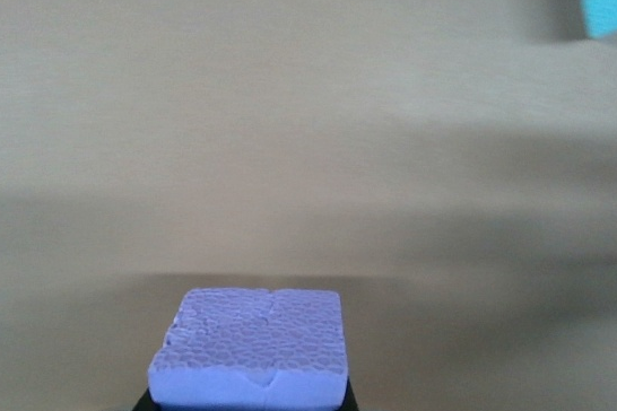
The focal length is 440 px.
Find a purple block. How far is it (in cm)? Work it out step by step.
Location: (249, 370)
Endpoints: (151, 394), (344, 394)
Apparent size = 344 - 151 = 193 px
True size: about 5.2 cm
Depth = focal length * true size / apparent size = 440 * 5.2 / 193 = 11.9 cm
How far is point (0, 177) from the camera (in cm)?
21.6
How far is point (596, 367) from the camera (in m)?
0.265
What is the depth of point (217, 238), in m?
0.231
